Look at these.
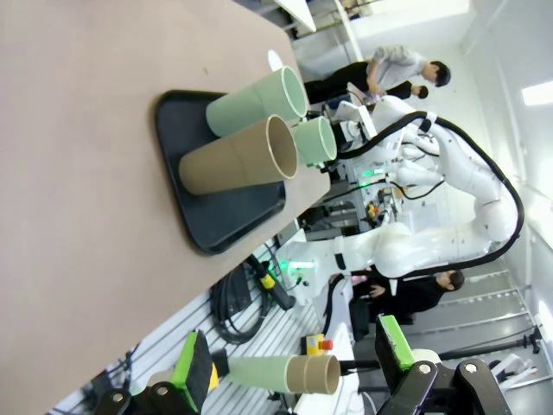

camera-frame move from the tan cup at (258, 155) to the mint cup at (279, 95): 1 inch right, 4 inches up and 3 inches forward
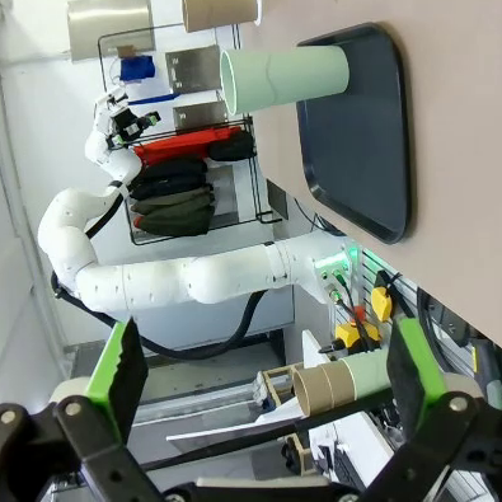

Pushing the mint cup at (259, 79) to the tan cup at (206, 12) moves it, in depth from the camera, farther
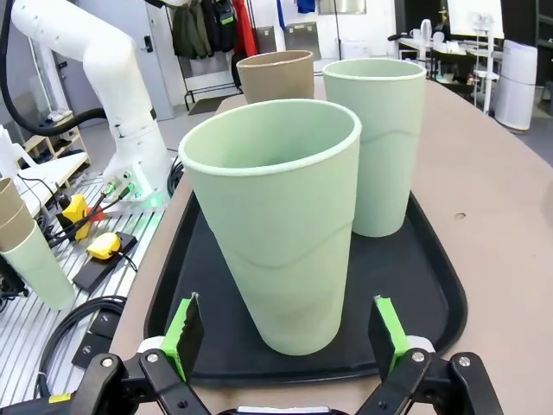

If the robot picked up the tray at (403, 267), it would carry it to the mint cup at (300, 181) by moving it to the left in the frame.
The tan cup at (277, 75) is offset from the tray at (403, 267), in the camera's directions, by 4 inches left, 7 inches up and 1 inch forward.
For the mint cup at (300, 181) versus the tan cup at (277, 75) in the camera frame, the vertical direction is down.
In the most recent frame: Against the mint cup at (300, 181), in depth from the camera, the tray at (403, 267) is farther.
